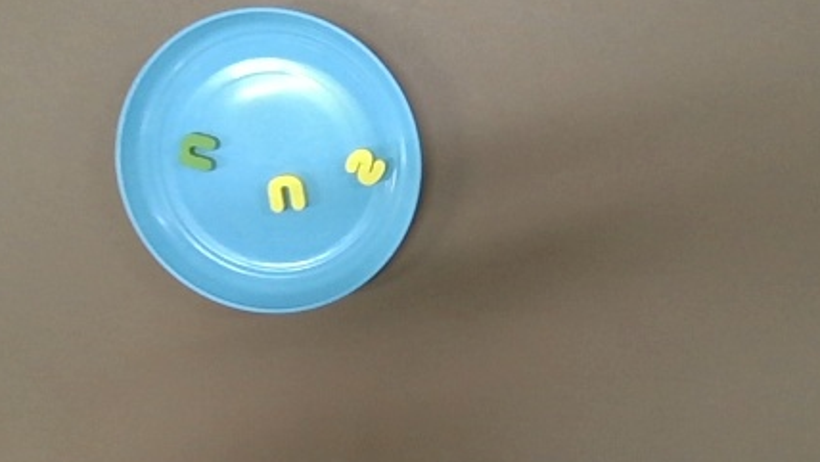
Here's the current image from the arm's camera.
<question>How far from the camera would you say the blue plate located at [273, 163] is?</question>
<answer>49.4 centimeters</answer>
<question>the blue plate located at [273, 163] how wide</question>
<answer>19.6 centimeters</answer>
